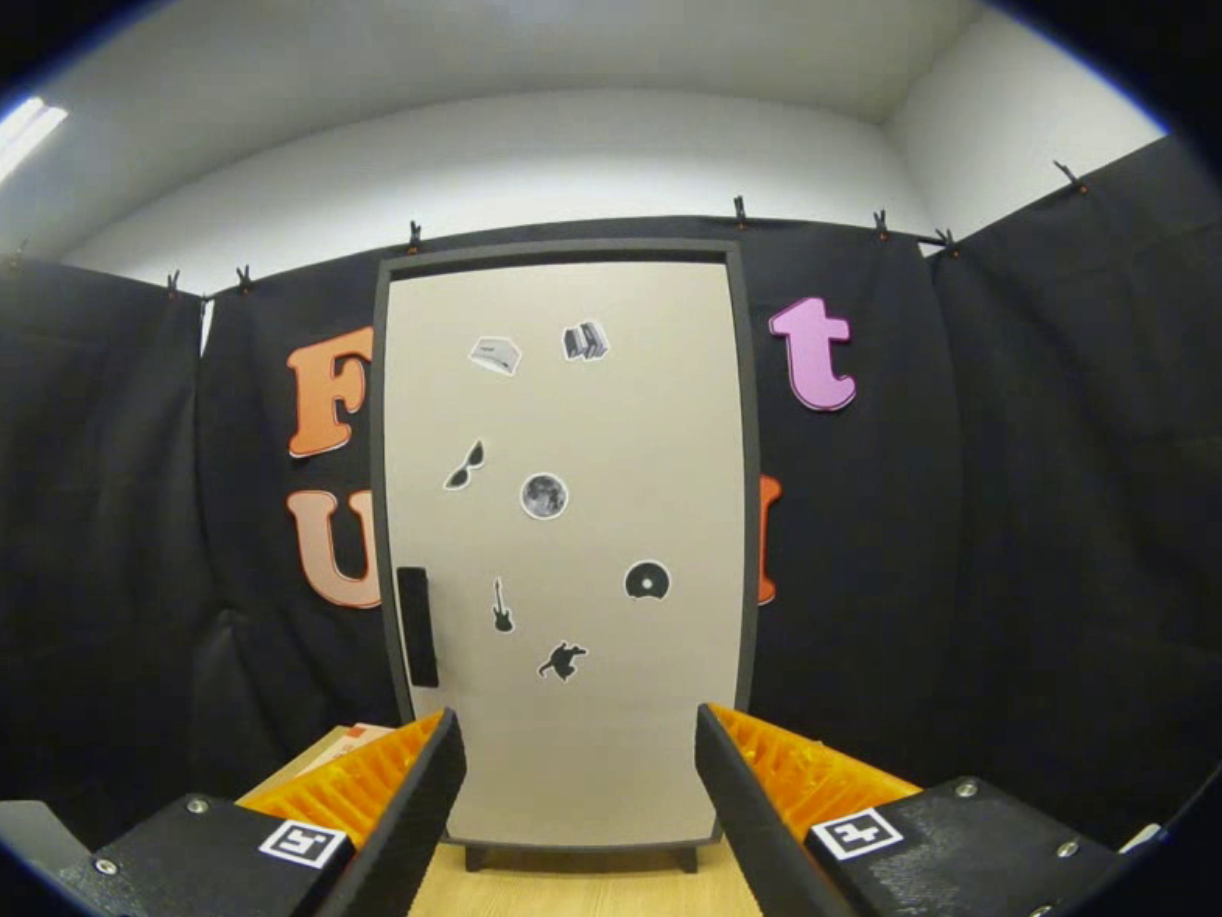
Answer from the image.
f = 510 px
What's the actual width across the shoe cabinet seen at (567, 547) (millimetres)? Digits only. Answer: 363
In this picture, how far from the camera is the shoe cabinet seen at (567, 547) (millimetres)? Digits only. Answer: 450
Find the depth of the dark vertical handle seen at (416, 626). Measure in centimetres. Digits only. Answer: 44.7
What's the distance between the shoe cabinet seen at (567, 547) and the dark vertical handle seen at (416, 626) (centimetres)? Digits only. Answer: 16.5
